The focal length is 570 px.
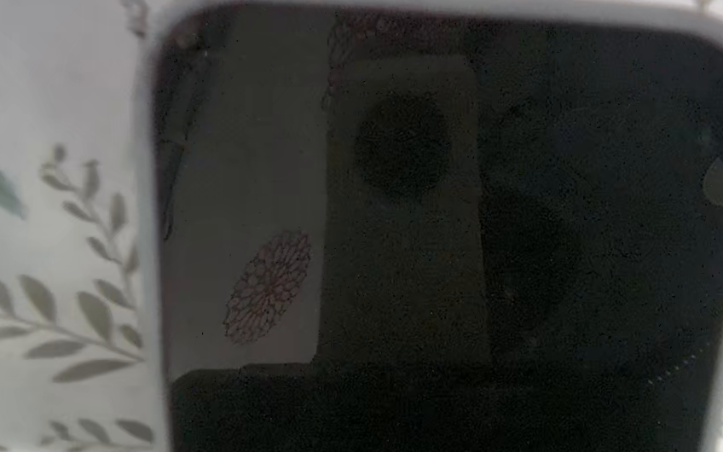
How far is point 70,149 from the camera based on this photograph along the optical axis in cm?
9.9

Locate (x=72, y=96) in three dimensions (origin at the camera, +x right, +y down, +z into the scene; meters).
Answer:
(-0.043, -0.017, 0.098)

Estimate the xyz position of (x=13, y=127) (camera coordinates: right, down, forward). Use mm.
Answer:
(-51, -13, 96)

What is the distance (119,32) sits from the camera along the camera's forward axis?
9.8 cm

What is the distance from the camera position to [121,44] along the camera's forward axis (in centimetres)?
9.9

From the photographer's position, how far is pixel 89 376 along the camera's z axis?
10.4 cm

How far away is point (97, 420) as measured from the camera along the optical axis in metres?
0.11

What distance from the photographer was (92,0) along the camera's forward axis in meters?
0.10

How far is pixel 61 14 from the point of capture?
96 millimetres

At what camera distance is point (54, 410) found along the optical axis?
103 mm

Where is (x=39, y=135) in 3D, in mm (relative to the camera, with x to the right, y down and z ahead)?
(-48, -12, 97)

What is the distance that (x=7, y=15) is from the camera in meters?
0.09
